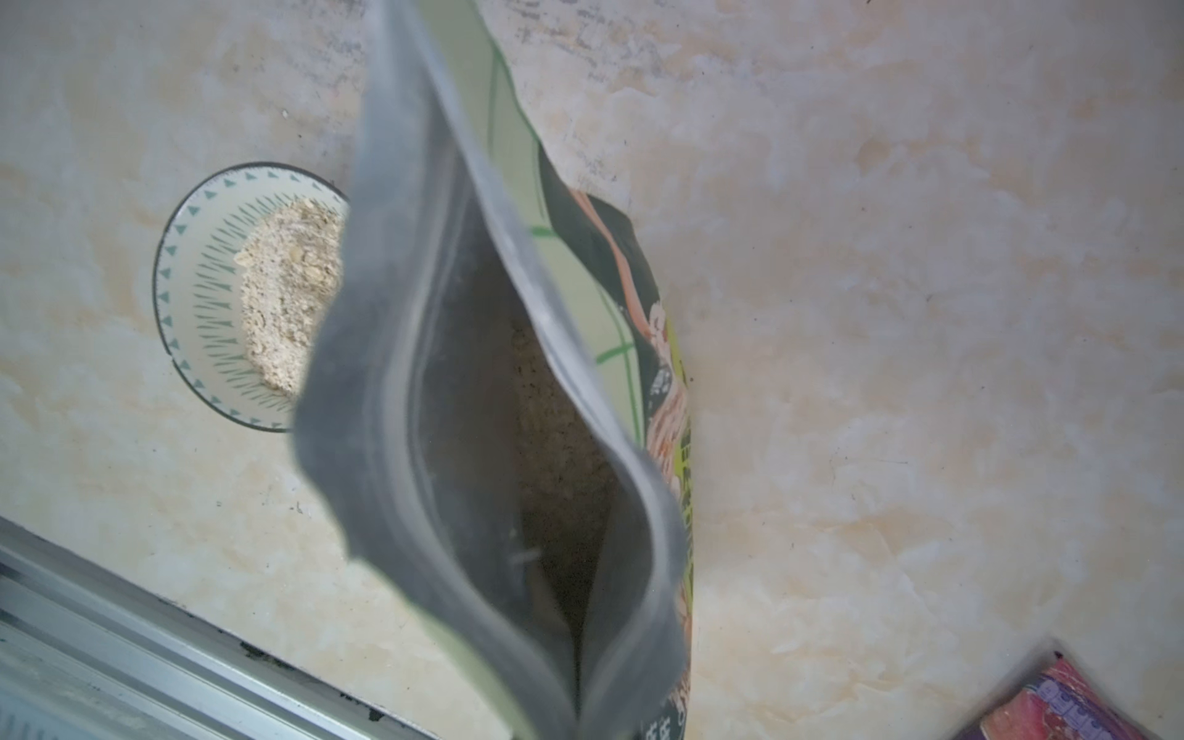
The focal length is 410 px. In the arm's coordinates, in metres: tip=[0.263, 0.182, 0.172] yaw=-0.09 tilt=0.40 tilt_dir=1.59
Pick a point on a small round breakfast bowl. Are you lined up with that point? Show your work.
Small round breakfast bowl: at (219, 211)
Spot straight below the gripper: (600, 460)
Error right in the picture ≈ -0.181 m
Error up in the picture ≈ 0.121 m
Picture right, in the arm's axes = (cos(yaw), sin(yaw)) = (cos(-0.09), sin(-0.09)) = (0.996, -0.090)
Picture up, in the arm's axes = (-sin(yaw), cos(yaw)) = (0.090, 0.996)
Move = error right · picture right + error up · picture up = -0.181 · (0.996, -0.090) + 0.121 · (0.090, 0.996) = (-0.169, 0.137) m
Target = tip + move = (0.263, 0.182) + (-0.169, 0.137) = (0.094, 0.319) m
Distance to move = √((-0.169)² + 0.137²) = 0.218 m
Lined up (within 0.02 m)? 0.218 ≥ 0.02, so no
